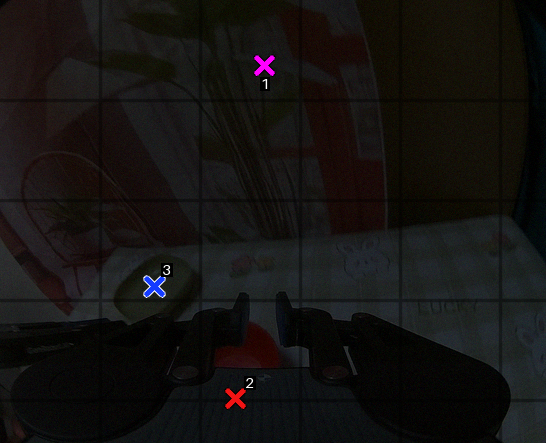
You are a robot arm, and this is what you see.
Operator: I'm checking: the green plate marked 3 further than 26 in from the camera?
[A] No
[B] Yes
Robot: A
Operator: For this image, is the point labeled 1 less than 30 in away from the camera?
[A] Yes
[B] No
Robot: A
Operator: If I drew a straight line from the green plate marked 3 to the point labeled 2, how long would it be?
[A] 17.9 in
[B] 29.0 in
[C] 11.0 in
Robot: A
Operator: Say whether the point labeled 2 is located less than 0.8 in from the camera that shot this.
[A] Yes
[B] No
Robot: B
